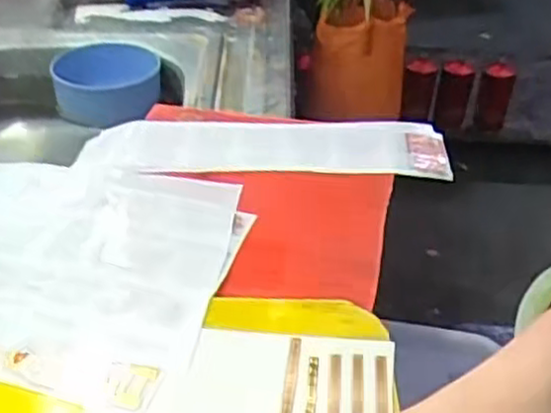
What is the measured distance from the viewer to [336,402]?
1.244ft

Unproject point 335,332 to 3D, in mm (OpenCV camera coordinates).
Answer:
(35, 73, 422)

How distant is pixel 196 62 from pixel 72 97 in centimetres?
13.2

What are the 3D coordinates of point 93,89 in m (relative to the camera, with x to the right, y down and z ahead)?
(-0.184, -0.118, 0.736)

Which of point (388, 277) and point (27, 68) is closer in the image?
point (27, 68)

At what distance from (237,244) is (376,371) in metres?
0.135

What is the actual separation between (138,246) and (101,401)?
0.128 meters

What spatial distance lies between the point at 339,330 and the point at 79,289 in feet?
0.522

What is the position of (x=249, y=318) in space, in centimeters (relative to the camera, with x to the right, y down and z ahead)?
(-1.5, 6.6, 42.8)

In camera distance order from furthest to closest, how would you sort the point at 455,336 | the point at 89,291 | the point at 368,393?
1. the point at 455,336
2. the point at 89,291
3. the point at 368,393

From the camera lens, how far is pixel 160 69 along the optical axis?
76.5 cm

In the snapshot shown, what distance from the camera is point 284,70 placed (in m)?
0.752

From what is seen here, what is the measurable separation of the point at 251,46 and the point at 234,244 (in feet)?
1.209

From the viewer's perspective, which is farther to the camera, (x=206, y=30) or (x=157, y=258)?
(x=206, y=30)

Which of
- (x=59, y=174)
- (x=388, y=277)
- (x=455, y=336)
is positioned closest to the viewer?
(x=59, y=174)

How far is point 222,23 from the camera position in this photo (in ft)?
2.797

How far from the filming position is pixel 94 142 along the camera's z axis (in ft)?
2.047

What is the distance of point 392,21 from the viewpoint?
1109 millimetres

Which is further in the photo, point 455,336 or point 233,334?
point 455,336

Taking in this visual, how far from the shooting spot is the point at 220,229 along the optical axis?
50.1 cm

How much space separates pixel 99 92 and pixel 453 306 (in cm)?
107.3

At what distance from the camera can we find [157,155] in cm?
59.5

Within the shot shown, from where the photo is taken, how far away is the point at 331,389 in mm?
385
